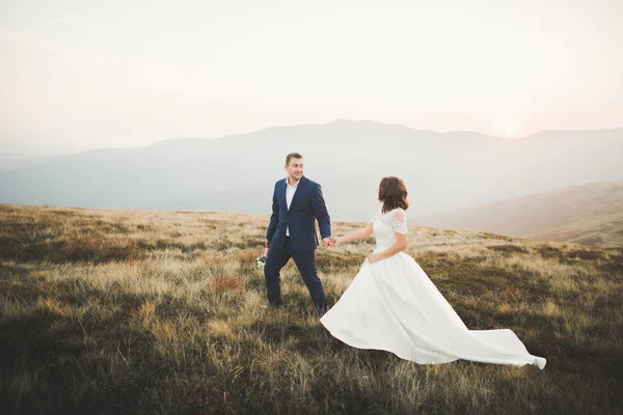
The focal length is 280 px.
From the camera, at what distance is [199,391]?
2.68m

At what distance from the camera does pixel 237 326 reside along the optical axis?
13.8ft

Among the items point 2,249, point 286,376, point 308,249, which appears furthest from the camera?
point 2,249

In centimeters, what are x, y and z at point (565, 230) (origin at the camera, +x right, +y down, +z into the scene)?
(6111, 562, 6788)

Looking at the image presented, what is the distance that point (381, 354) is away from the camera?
3854 mm

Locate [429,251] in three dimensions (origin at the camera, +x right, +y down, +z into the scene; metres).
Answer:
(5.47, 2.05, 13.09)

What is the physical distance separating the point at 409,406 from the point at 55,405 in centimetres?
322

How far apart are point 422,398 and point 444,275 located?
263 inches

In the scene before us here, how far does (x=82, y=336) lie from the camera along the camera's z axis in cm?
367

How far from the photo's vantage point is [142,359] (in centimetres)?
332

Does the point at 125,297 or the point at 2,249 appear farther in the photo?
the point at 2,249

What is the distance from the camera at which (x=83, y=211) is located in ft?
62.4

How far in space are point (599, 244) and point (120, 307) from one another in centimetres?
6192

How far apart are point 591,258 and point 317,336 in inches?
596

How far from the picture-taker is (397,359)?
146 inches

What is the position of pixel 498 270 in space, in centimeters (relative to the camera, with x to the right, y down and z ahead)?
(649, 217, 976)

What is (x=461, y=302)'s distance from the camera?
250 inches

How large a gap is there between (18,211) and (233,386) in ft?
62.7

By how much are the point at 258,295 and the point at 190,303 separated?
4.09 ft

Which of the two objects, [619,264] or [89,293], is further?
[619,264]

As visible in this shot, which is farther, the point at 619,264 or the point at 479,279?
the point at 619,264

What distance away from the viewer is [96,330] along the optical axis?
3.83m

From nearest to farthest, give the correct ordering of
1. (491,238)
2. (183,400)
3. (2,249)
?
(183,400) < (2,249) < (491,238)
